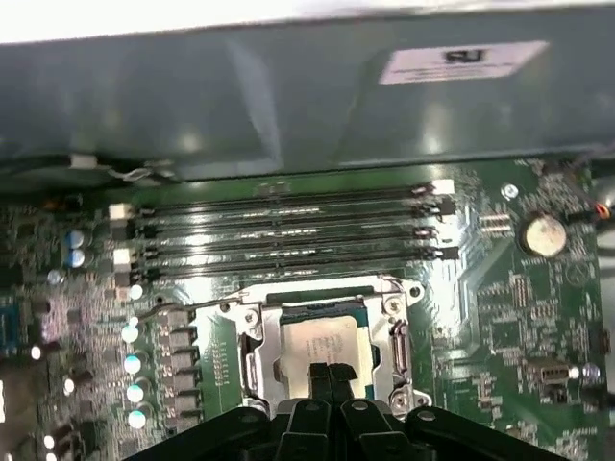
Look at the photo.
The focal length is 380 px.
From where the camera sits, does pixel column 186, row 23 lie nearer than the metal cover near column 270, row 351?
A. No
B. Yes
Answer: B.
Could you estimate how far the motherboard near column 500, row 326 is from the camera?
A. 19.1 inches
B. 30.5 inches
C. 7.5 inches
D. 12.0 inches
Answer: C.
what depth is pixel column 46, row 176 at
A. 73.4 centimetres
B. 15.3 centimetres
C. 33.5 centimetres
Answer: B.
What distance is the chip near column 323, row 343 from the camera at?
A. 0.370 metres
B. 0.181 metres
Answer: B.
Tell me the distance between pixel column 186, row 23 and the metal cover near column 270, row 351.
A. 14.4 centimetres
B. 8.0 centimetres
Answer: A.
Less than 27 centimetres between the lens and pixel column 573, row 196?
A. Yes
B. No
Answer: A.
